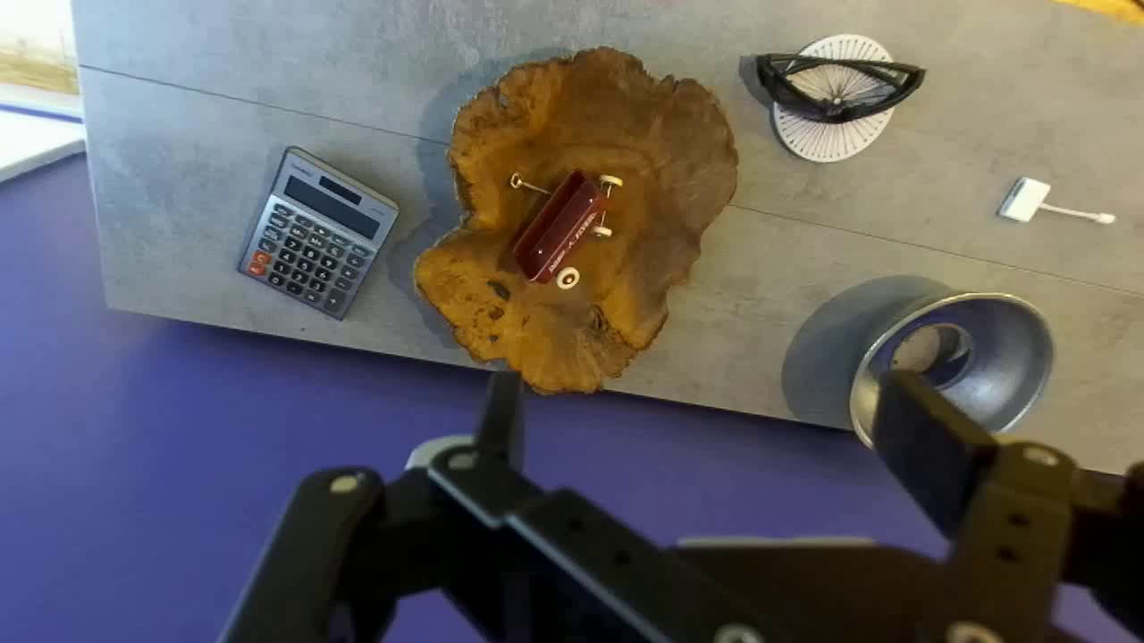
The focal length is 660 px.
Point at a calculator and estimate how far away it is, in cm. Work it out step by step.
Location: (323, 226)
Opposite edges: (264, 207), (373, 261)
Span in pixels = √((373 − 264)² + (261 − 207)²) = 122 px
True span ≈ 10.3 cm
Depth = focal length × true span ÷ span in pixels = 660 × 10.3 ÷ 122 = 55.7 cm
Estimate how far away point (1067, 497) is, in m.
0.104
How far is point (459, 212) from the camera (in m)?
0.597
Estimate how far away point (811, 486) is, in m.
0.679
